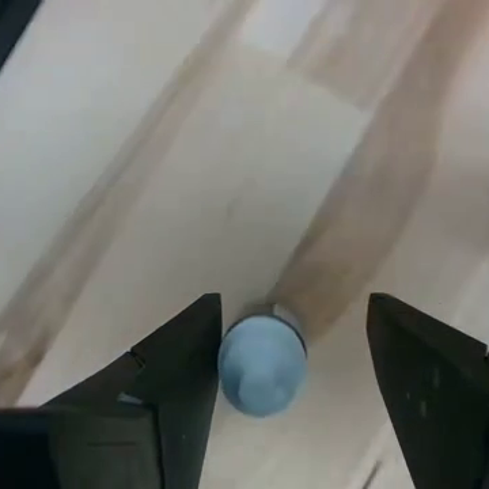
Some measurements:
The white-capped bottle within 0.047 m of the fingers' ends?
yes
